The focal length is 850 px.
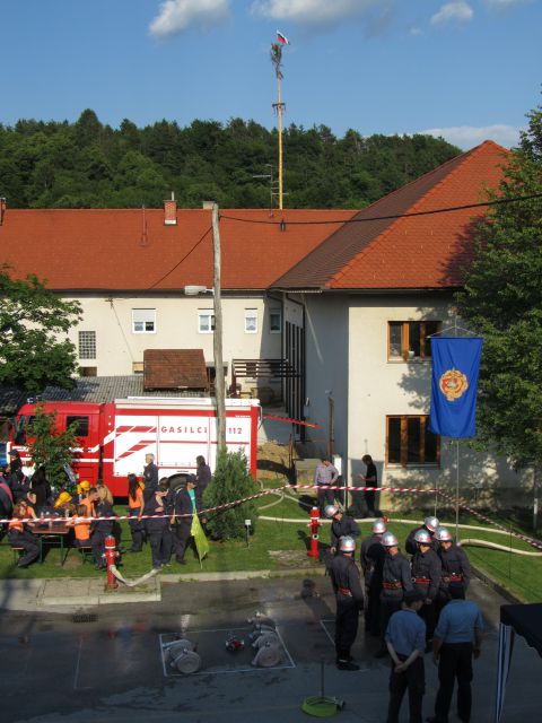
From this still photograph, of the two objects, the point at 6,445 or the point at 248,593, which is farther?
the point at 6,445

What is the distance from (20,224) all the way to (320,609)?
33.3m

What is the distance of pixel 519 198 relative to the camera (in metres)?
17.5

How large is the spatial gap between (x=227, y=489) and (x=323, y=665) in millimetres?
6678

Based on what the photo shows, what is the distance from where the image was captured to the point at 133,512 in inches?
639

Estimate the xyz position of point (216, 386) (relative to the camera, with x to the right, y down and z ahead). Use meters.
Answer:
(-1.29, 0.60, 19.88)

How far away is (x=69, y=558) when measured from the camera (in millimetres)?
15641

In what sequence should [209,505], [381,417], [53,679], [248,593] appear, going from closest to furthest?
[53,679]
[248,593]
[209,505]
[381,417]

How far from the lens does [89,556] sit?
612 inches

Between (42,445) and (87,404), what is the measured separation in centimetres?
275

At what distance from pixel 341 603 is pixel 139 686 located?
2.74 metres

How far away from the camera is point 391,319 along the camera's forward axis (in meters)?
22.0

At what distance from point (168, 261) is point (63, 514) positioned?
25.8 m

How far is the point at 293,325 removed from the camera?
109 ft

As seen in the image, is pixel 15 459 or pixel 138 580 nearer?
pixel 138 580

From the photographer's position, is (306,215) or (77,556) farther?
(306,215)

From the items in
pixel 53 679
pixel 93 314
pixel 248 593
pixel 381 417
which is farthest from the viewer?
pixel 93 314

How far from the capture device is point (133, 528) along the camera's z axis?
638 inches

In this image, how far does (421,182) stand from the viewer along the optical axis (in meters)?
31.4

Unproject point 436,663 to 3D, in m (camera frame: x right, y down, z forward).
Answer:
(1.86, 3.39, 9.51)

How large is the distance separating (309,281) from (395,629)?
17.4m

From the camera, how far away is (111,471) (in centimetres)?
2053

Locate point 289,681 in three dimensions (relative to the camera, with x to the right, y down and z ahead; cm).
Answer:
(23, 401, 1059)
